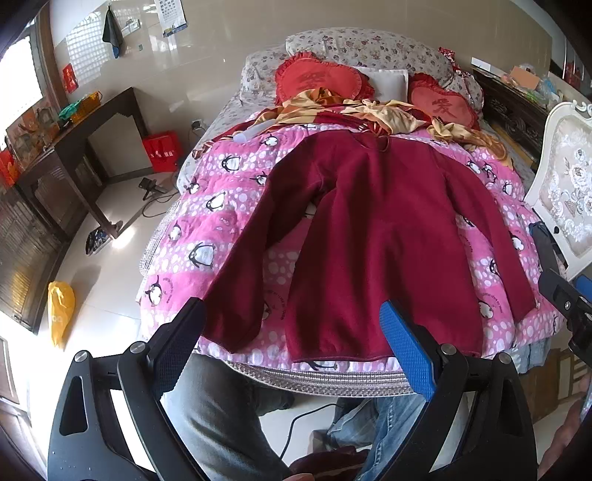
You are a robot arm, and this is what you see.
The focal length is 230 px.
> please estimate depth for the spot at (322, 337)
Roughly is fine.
Roughly 0.29m
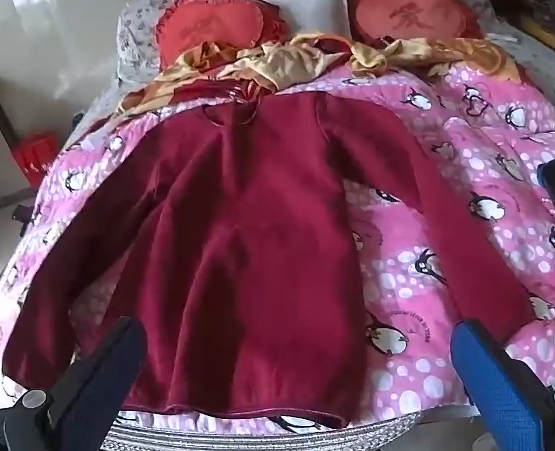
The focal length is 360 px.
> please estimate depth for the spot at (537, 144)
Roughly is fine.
Roughly 0.44m
